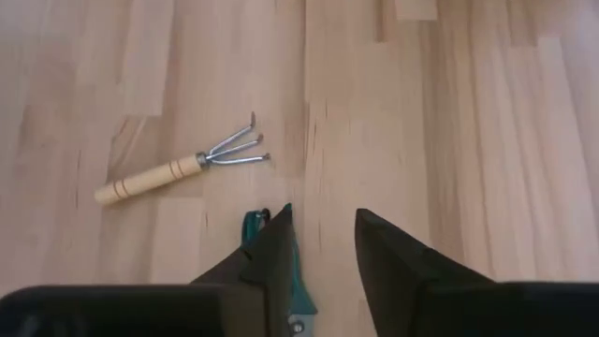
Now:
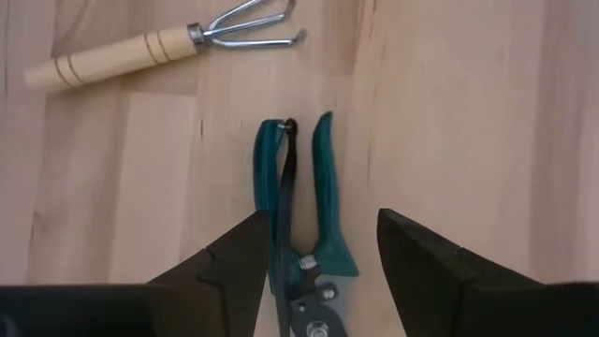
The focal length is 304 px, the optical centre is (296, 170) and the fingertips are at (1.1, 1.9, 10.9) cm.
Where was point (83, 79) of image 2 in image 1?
[130, 193]
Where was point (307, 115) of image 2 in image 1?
[276, 205]
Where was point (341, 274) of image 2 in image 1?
[305, 313]
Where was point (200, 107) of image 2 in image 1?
[205, 204]
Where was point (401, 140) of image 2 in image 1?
[339, 218]
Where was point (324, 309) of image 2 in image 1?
out of view
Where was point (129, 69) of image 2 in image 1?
[159, 184]
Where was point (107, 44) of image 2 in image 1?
[145, 171]
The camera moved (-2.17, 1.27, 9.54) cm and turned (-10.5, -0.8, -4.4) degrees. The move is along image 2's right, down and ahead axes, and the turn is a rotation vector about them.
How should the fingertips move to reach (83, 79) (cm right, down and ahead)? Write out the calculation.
Same point in image 1: (130, 193)
Lens distortion: small
Corrected for the turn = (130, 193) rotated by (10.5, 0.8, 4.4) degrees = (135, 125)
Parallax in x = 135 - 83 = 52 px
Pixels from centre = 135 - 296 = -161 px
Depth = (focal length * move right - pixels from centre * move ahead) / parallax = (304 * (-2.17) - (-161) * 9.54) / 52 = (-659.68 - (-1535.94)) / 52 = 876.26 / 52 = 16.9 cm
Right of the camera ~ -12.0 cm
Down from the camera ~ -5.1 cm
Offset = (right, down, depth) - fingertips = (-12.0, -5.1, 16.9) - (1.1, 1.9, 10.9) = (-13.1, -7.0, 6.0) cm
Between the fingers? no
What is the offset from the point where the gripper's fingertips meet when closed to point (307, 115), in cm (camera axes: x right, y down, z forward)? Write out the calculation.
Same point in image 1: (276, 205)
Lens distortion: small
Corrected for the turn = (276, 205) rotated by (10.5, 0.8, 4.4) degrees = (280, 148)
Parallax in y = 148 - 115 = 33 px
Pixels from centre = 148 - 170 = -22 px
Depth = (focal length * move down - pixels from centre * move ahead) / parallax = (304 * 1.27 - (-22) * 9.54) / 33 = (386.08 - (-209.88)) / 33 = 595.96 / 33 = 18.1 cm
Right of the camera = (x - centre x) * depth / focal length = (307 - 296) * 18.1 / 304 = 0.7 cm
Down from the camera = (y - centre y) * depth / focal length = (115 - 170) * 18.1 / 304 = -3.3 cm
Offset = (right, down, depth) - fingertips = (0.7, -3.3, 18.1) - (1.1, 1.9, 10.9) = (-0.4, -5.2, 7.2) cm
Between the fingers? no
